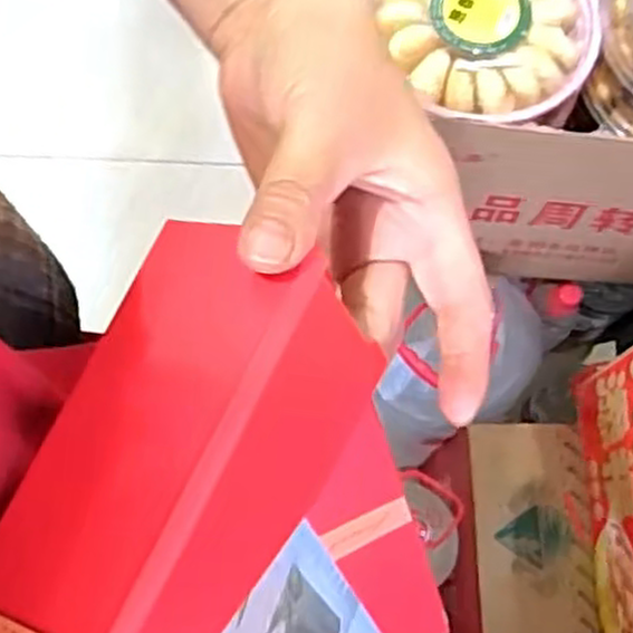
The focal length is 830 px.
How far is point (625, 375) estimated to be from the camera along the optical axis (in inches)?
37.70

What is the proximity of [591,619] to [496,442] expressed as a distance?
0.242m

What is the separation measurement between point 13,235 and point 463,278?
0.554ft

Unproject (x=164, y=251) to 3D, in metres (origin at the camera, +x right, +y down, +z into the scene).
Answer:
(-0.047, -0.019, 0.257)

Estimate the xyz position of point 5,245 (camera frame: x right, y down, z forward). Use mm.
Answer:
(-118, -26, 312)

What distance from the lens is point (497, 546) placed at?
3.326 ft

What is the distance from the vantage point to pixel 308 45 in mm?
252

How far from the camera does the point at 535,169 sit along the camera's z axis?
0.872m

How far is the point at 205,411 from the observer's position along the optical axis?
220mm

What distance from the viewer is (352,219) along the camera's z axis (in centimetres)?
27.9

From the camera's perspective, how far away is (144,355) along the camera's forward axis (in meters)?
0.236

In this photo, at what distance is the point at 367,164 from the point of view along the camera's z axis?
0.252 m

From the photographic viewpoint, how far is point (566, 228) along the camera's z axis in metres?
0.978

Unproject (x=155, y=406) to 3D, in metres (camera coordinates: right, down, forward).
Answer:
(-0.044, 0.025, 0.225)
